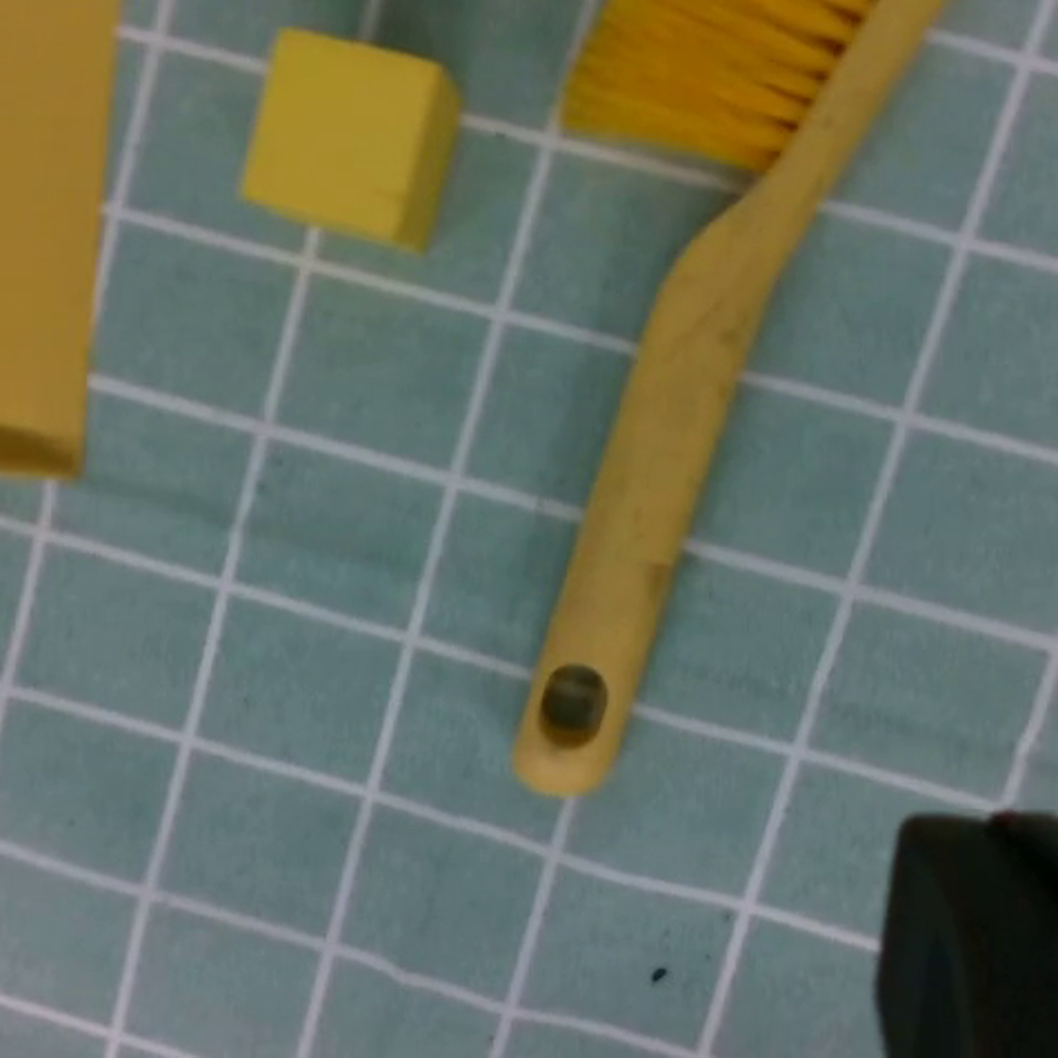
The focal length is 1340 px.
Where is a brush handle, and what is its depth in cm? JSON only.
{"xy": [705, 323], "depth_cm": 29.2}
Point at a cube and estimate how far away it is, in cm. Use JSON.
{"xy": [354, 134], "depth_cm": 28.1}
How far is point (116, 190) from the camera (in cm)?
32.5
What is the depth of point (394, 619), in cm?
32.5
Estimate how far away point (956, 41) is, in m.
0.299
